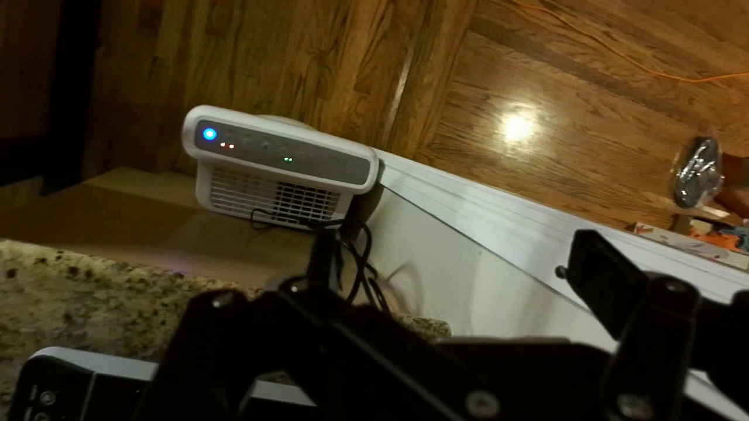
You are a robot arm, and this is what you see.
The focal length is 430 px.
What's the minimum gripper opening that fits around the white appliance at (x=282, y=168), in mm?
About 247 mm
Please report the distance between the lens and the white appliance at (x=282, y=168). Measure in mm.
About 946 mm
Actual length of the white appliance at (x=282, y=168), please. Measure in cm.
About 40.2 cm
